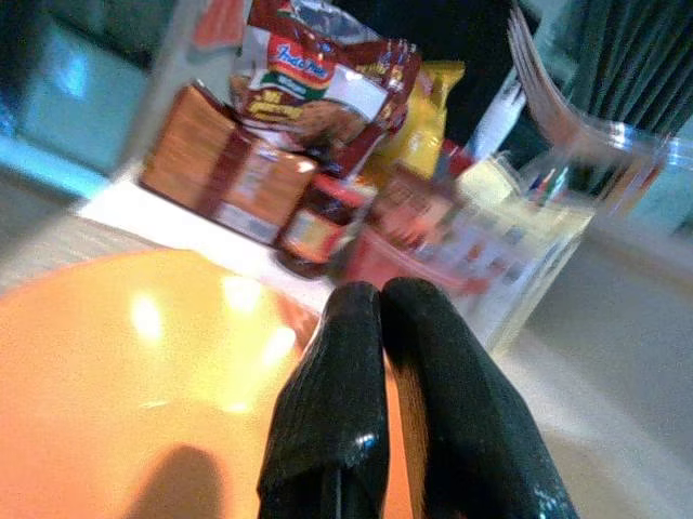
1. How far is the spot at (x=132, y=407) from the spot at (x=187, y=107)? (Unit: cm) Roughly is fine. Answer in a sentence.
Taking depth into account, the spot at (x=132, y=407) and the spot at (x=187, y=107) are 36 cm apart.
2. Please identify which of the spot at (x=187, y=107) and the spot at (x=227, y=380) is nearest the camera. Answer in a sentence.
Of the spot at (x=187, y=107) and the spot at (x=227, y=380), the lower depth value goes to the spot at (x=227, y=380).
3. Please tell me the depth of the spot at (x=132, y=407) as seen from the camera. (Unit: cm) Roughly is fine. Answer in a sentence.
The distance between the lens and the spot at (x=132, y=407) is 19 cm.
